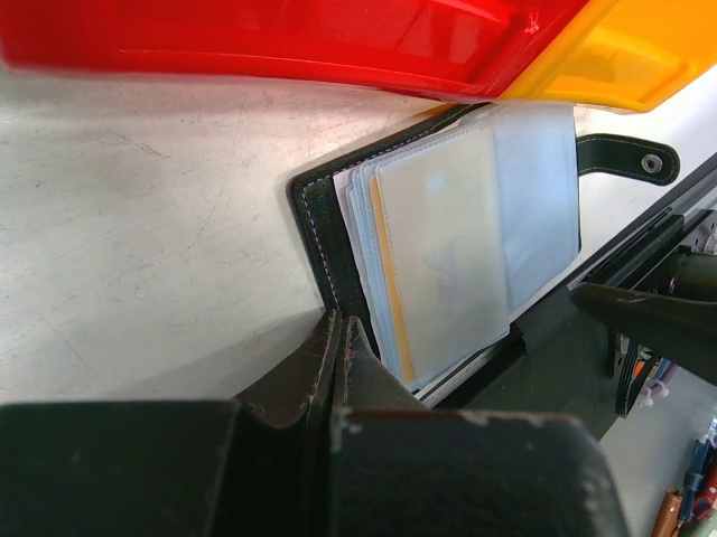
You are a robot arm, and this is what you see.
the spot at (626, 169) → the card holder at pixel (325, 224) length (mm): 172
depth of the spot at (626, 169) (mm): 218
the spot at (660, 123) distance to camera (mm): 292
